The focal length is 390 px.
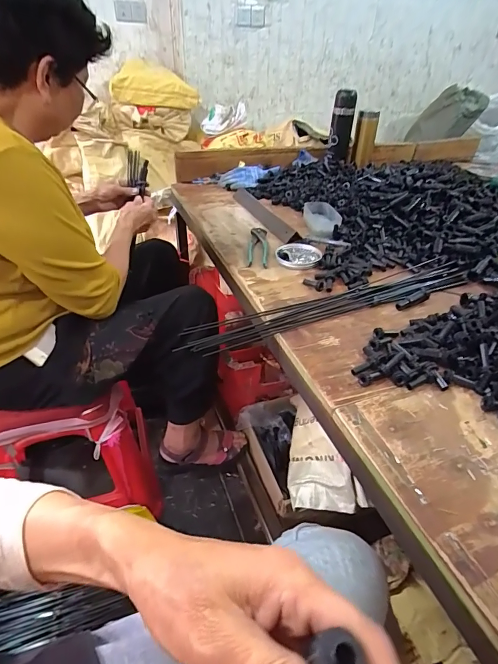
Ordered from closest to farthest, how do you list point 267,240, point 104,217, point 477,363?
point 477,363
point 267,240
point 104,217

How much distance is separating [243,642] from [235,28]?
2777 mm

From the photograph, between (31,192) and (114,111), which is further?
(114,111)

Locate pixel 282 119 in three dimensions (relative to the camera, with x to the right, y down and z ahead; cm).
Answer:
(20.8, -133.7, 243.6)

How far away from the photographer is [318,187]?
97.9cm

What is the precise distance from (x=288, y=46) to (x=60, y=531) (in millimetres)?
2679

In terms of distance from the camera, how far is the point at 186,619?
0.171m

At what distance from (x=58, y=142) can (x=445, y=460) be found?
6.985ft

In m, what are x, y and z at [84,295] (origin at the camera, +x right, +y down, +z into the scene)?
(-0.292, -0.064, 0.687)

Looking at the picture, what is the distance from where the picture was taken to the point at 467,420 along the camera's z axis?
45.5cm

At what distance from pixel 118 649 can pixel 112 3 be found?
9.208 ft

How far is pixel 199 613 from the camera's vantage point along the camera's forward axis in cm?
17.0

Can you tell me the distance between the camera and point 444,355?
52.0cm

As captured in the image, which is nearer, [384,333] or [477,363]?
[477,363]

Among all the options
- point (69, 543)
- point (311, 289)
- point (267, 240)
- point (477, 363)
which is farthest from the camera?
point (267, 240)

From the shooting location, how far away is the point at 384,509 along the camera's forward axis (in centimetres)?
40.5

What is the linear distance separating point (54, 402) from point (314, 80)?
2.491m

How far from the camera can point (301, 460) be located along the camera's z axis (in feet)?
2.988

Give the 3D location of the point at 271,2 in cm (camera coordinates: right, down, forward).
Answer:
(12.4, -178.9, 210.8)

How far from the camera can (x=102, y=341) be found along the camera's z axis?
2.467 feet

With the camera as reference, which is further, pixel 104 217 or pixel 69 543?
pixel 104 217

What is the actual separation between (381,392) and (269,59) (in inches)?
92.72

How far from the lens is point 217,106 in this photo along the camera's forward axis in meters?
2.068
